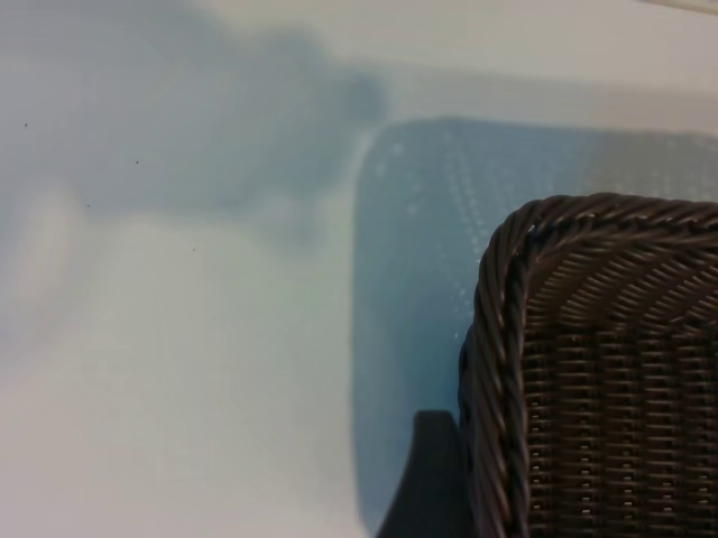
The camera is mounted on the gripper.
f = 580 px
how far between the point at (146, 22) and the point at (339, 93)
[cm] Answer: 8.2
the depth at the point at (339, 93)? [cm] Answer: 24.9
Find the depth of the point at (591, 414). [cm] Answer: 25.0
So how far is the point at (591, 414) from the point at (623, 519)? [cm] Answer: 4.5
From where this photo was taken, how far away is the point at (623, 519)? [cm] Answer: 24.6
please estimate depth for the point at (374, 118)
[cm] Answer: 25.1
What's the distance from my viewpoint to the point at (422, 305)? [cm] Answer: 24.4
